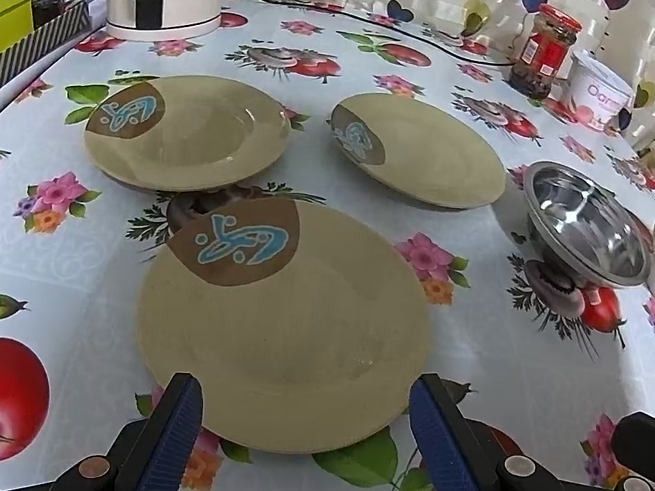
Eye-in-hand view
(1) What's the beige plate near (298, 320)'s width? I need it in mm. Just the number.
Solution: 146
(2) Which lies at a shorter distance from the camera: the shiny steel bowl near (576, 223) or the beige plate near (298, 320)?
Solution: beige plate
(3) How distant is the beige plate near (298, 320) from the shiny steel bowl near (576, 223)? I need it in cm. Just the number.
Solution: 26.3
